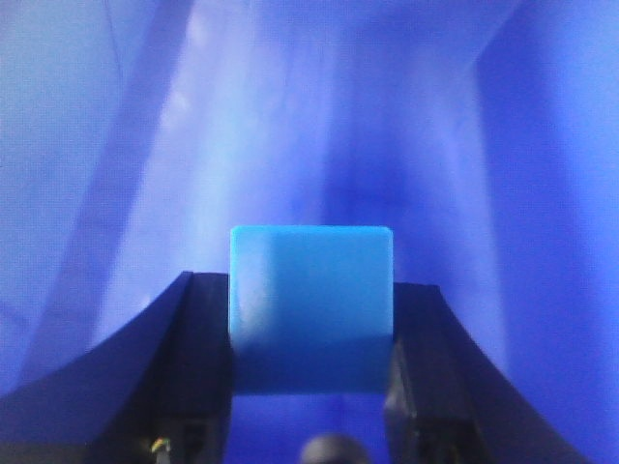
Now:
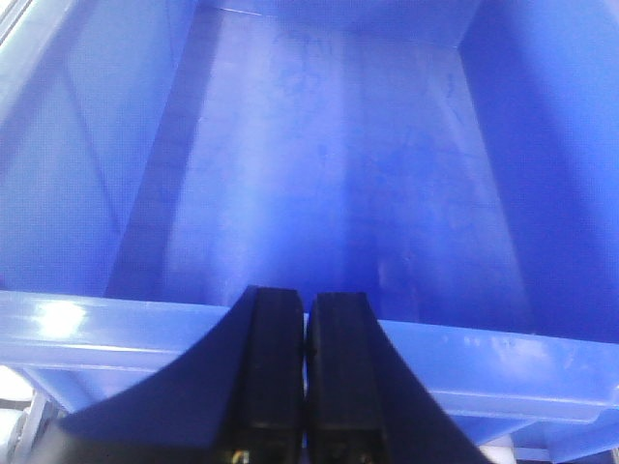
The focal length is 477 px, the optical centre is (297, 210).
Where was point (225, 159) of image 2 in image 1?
[177, 216]
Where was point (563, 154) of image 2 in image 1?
[584, 266]
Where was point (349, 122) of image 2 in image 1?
[334, 163]
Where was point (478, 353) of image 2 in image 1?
out of view
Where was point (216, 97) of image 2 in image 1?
[174, 122]
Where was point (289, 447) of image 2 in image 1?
on the gripper
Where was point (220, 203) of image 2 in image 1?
[163, 281]
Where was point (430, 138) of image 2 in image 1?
[428, 189]
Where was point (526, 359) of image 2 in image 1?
out of view
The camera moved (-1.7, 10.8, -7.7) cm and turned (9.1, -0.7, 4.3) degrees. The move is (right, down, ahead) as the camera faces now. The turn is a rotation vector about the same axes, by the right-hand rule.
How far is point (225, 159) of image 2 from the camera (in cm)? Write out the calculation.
Match in image 1: (177, 216)
Lens distortion: small
Corrected for the turn = (177, 216) rotated by (-9.1, 0.7, -4.3) degrees = (185, 301)
Disparity in y = 301 - 159 = 142 px
Pixels from centre = 301 - 210 = 91 px
Depth = (focal length × move down - pixels from centre × move ahead) / disparity = (477 × 10.8 - 91 × (-7.7)) / 142 = (5151.6 - (-700.7)) / 142 = 5852.3 / 142 = 41.2 cm
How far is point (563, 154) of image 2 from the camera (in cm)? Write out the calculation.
Match in image 1: (584, 266)
Lens distortion: small
Corrected for the turn = (584, 266) rotated by (-9.1, 0.7, -4.3) degrees = (607, 323)
Disparity in y = 323 - 154 = 169 px
Pixels from centre = 323 - 210 = 113 px
Depth = (focal length × move down - pixels from centre × move ahead) / disparity = (477 × 10.8 - 113 × (-7.7)) / 169 = (5151.6 - (-870.1)) / 169 = 6021.7 / 169 = 35.6 cm
